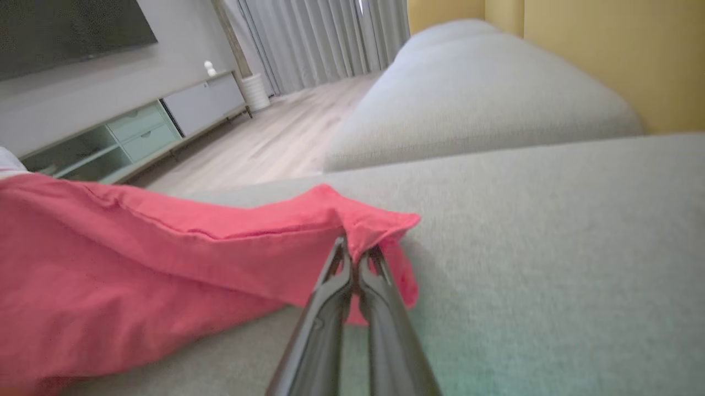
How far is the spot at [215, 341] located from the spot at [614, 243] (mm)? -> 265
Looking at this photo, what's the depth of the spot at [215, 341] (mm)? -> 181
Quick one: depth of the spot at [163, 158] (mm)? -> 2411
